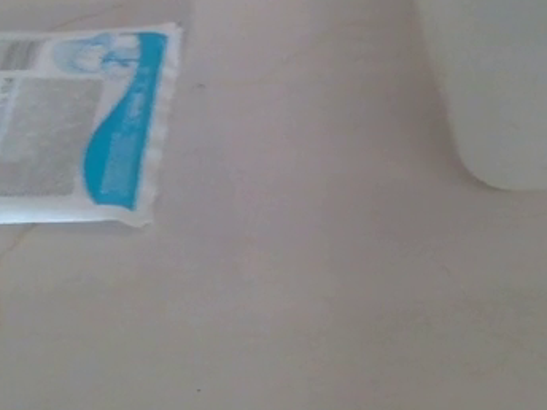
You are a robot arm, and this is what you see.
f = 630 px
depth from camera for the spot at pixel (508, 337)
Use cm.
16.2 centimeters
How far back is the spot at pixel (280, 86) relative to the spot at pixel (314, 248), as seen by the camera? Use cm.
4.2 centimeters
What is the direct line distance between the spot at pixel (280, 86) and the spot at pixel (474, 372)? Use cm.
11.8 centimeters
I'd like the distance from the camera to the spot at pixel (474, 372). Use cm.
15.8 centimeters
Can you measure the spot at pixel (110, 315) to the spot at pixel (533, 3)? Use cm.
13.1 centimeters
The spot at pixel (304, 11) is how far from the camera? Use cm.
25.1 centimeters
